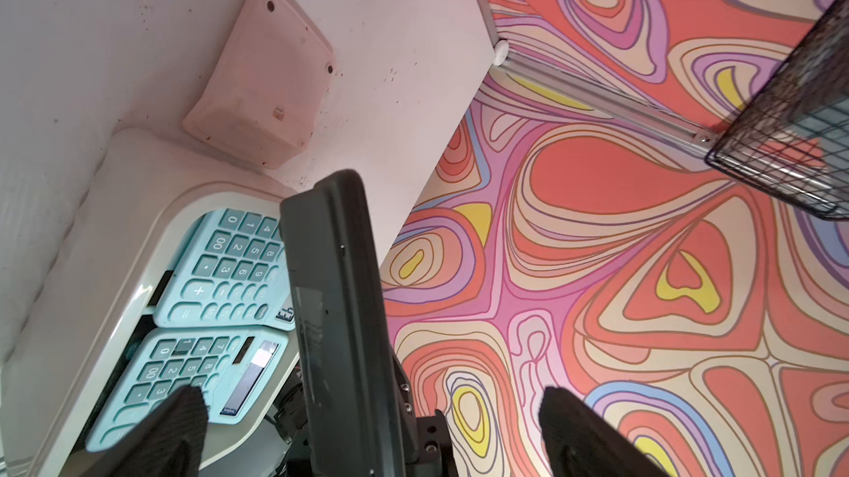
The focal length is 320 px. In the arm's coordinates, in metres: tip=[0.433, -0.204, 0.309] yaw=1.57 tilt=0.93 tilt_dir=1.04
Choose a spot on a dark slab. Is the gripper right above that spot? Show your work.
Dark slab: at (340, 314)
Going straight down, the gripper lands at: (58, 72)
Offset right in the picture ~ 0.013 m
Offset up in the picture ~ -0.012 m
Picture right, in the arm's axes = (cos(yaw), sin(yaw)) = (cos(1.57), sin(1.57)) = (0.001, 1.000)
Picture up, in the arm's axes = (-sin(yaw), cos(yaw)) = (-1.000, 0.001)
Move = offset right * picture right + offset up * picture up = 0.013 * (0.001, 1.000) + (-0.012) * (-1.000, 0.001) = (0.012, 0.013) m
New position = tip + move = (0.433, -0.204) + (0.012, 0.013) = (0.445, -0.191) m
Length of the move = sqrt(0.012**2 + 0.013**2) = 0.018 m
Lined up (within 0.02 m)? 0.018 < 0.02, so yes
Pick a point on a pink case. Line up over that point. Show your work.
Pink case: at (260, 74)
Going straight down, the gripper lands at: (58, 72)
Offset right in the picture ~ 0.124 m
Offset up in the picture ~ -0.042 m
Picture right, in the arm's axes = (cos(yaw), sin(yaw)) = (cos(1.57), sin(1.57)) = (0.001, 1.000)
Picture up, in the arm's axes = (-sin(yaw), cos(yaw)) = (-1.000, 0.001)
Move = offset right * picture right + offset up * picture up = 0.124 * (0.001, 1.000) + (-0.042) * (-1.000, 0.001) = (0.042, 0.124) m
New position = tip + move = (0.433, -0.204) + (0.042, 0.124) = (0.475, -0.080) m
Length of the move = sqrt(0.042**2 + 0.124**2) = 0.131 m
Lined up already (within 0.02 m)? 0.131 >= 0.02, so no
